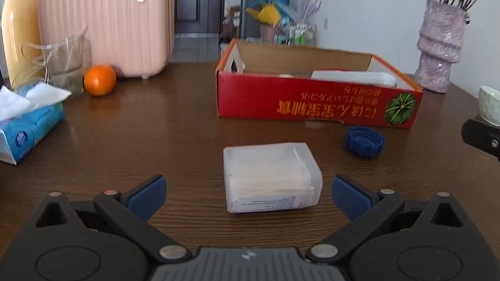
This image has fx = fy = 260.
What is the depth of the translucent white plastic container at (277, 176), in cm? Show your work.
True size ≈ 8.4 cm
Edges: (224, 180), (321, 173)
Size in the image = √((321 - 224)² + (180 - 173)²) = 97 px
Distance from the camera = focal length × true size / size in the image = 260 × 8.4 / 97 = 22.5 cm
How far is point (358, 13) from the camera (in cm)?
135.7
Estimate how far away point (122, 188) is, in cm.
23.5
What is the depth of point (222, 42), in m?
4.002
